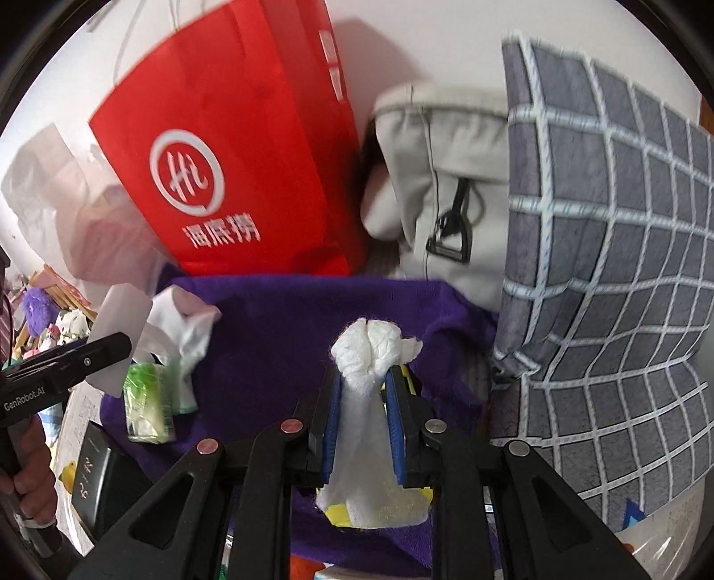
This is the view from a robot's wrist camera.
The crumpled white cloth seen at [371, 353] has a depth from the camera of 12.2 cm.
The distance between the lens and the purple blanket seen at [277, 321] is 25.2 cm.
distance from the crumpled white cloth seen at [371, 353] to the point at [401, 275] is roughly 13.8 cm
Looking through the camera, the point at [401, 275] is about 24.8 cm away.
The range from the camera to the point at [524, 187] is 10.0 cm.
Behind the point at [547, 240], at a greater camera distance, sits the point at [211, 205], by 9.5 cm.
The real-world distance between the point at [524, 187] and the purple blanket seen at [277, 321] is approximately 22.7 cm.
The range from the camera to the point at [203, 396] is 21.5 cm.
